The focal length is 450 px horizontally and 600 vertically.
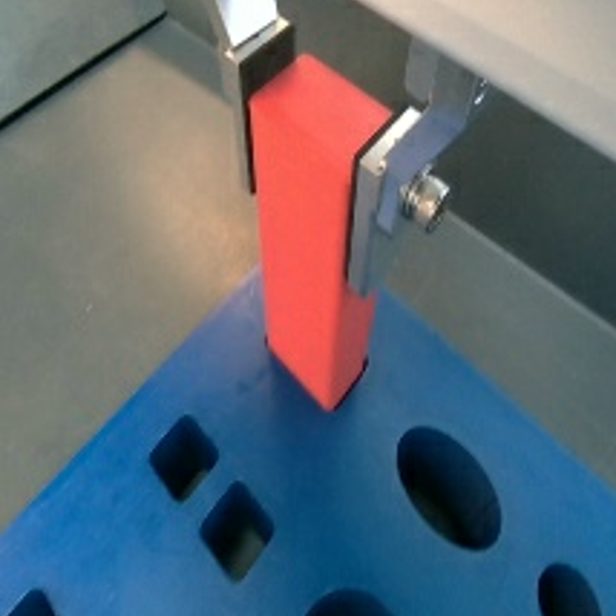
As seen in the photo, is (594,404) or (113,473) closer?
(113,473)

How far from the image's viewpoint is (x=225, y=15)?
0.118 m

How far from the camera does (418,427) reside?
0.623ft

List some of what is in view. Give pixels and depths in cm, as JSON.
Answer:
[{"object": "block", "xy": [277, 559], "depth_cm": 16.0}, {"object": "bar", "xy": [315, 228], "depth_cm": 13.3}]

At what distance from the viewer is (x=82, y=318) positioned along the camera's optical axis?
0.269 meters

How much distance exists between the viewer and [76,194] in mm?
316

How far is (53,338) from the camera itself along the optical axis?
0.262 metres

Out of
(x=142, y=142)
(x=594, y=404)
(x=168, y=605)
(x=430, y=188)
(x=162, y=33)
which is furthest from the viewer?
(x=162, y=33)

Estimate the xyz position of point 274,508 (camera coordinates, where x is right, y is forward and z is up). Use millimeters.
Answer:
(-13, 168, -56)

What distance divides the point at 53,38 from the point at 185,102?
122 millimetres

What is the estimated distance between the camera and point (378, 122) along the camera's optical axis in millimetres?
121

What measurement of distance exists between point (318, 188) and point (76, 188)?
0.860 ft

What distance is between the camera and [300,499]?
0.171 meters

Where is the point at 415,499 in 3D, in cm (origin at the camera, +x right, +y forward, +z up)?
(5.2, 21.8, -6.9)

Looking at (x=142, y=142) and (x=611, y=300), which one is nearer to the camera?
(x=611, y=300)

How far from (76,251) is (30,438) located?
0.100m

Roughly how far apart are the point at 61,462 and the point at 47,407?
0.028 meters

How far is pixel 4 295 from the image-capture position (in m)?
0.274
